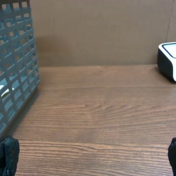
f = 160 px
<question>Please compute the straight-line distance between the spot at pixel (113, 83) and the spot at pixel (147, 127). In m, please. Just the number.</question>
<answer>0.198</answer>
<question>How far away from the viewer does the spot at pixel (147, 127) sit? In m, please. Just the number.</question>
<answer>0.324</answer>
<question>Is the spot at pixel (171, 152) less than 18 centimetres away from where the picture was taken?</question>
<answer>Yes.</answer>
